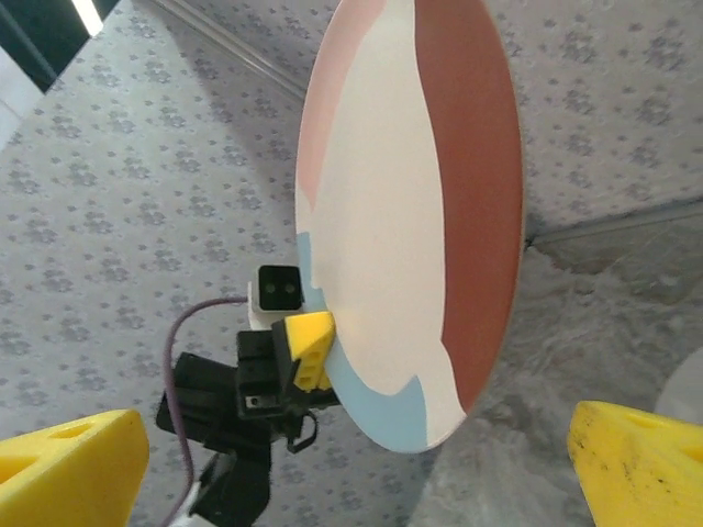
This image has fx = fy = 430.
(1) what is distance between the plate at pixel <422, 208> and point <96, 395>
In inches, please. Tell me briefly.
Solution: ~29 inches
(2) Pick the nearer of point <186, 286> and point <536, 66>. Tell me briefly.
Solution: Point <536, 66>, it seems.
(3) depth check: the plate at pixel <422, 208> beyond point <180, 486>? Yes or no?
Solution: no
